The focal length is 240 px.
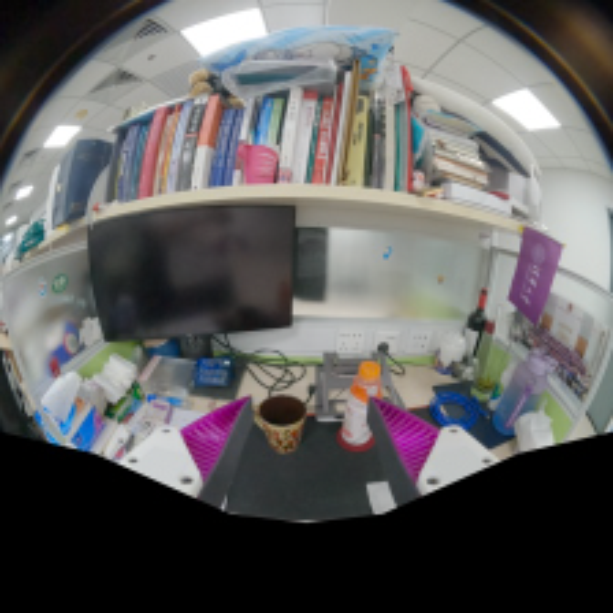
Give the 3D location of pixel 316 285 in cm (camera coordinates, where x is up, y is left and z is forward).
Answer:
(5.5, -2.3, 68.1)

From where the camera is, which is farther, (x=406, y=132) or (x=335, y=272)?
(x=335, y=272)

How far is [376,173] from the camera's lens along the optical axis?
0.398 m

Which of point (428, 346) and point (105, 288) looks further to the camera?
point (428, 346)

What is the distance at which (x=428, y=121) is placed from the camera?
37.3cm

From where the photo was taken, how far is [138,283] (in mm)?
477

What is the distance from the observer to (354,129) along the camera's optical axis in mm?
375

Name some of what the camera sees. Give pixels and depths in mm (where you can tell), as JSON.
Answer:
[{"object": "small white bottle", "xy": [359, 414], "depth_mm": 400}, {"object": "dark monitor", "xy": [192, 266], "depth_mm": 514}, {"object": "brown patterned cup", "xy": [283, 422]}, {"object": "dark mat", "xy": [316, 472], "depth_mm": 378}, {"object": "small white card", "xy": [379, 496], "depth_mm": 310}, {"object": "dark bottle", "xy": [483, 321], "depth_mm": 609}]

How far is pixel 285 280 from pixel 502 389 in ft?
2.171

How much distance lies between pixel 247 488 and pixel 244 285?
457 mm

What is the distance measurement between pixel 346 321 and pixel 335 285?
116mm

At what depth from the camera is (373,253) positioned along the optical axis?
64.5 centimetres

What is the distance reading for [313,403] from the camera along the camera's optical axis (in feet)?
1.888

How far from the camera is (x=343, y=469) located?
383 millimetres

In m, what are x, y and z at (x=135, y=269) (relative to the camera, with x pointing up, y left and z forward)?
(0.086, 0.418, 0.463)

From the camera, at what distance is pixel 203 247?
0.508 metres

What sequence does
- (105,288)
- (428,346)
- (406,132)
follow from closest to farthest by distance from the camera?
(406,132) < (105,288) < (428,346)

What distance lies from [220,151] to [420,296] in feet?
2.224
